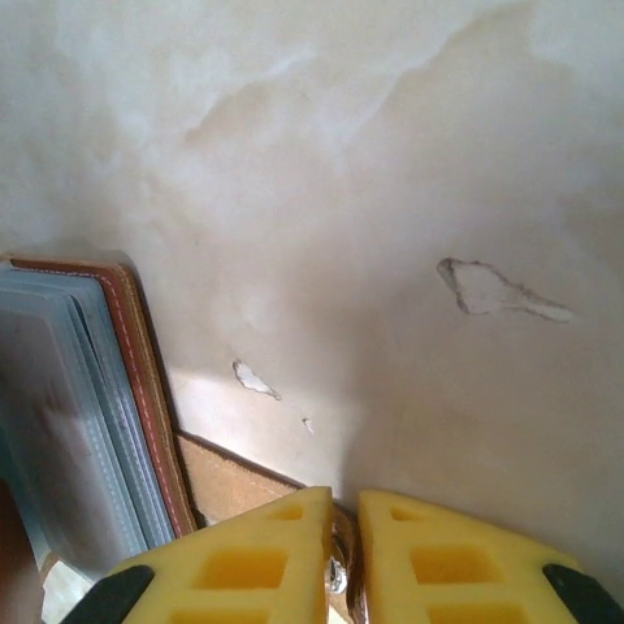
Operator: how far to the wallet from the fingertips
Report lengths in inches. Roughly is fine.
Robot: ~3 in
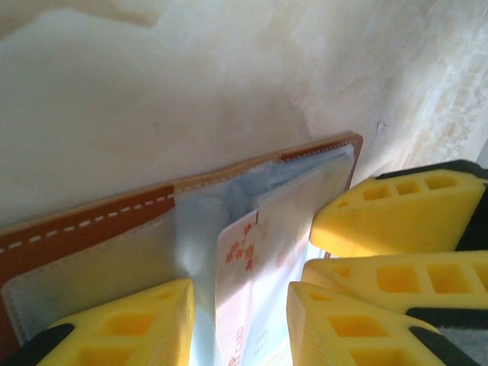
Operator: how far to the card holder seen at (73,261) from the fingertips
Report lengths in inches. Roughly is fine.
Robot: ~2 in
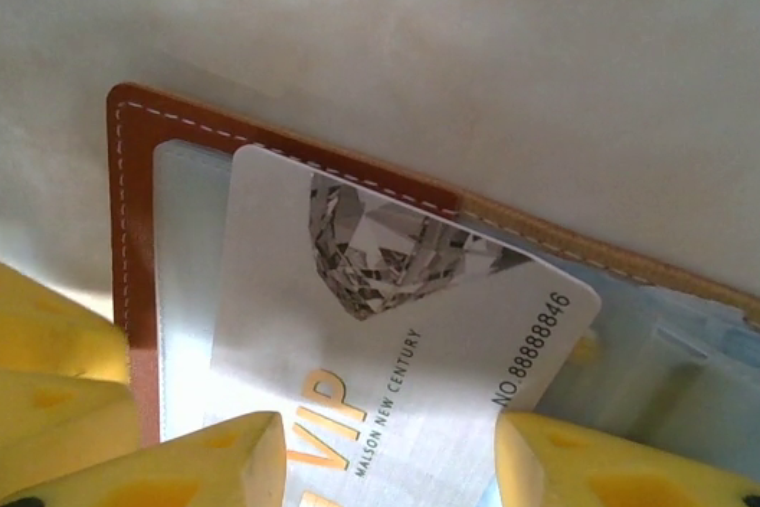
Operator: how far to the card holder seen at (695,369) from the fingertips
Report lengths in inches. Roughly is fine.
Robot: ~2 in
